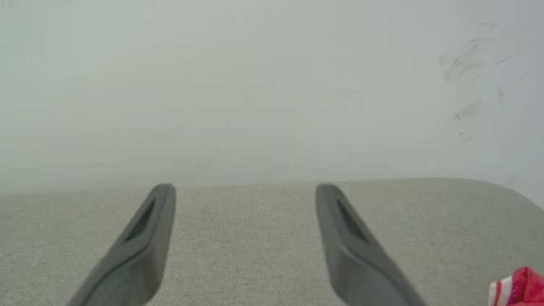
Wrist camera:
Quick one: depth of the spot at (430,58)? I'd say 0.603 m.
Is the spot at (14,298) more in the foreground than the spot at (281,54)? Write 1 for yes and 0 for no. 1
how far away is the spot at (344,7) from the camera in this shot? 0.566 m.
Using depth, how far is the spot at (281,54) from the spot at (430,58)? Around 0.239 m, point to point.
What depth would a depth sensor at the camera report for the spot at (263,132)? Looks like 0.652 m.
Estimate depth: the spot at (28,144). Depth: 0.653 m.
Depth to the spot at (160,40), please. Around 0.577 m.
